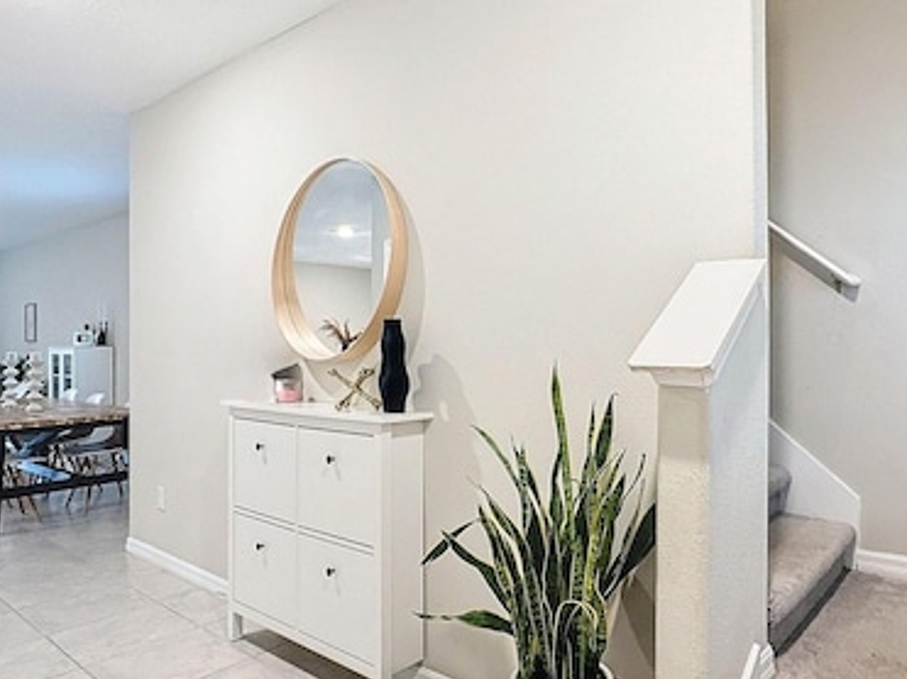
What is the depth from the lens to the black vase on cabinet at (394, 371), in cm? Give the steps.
Edges: (394, 317), (394, 413)
Real span across the view ≈ 31.3 cm
Span in the image = 413 - 317 = 96 px
Focal length ≈ 660 px
Distance = focal length * real span / span in the image = 660 * 31.3 / 96 = 215.2 cm
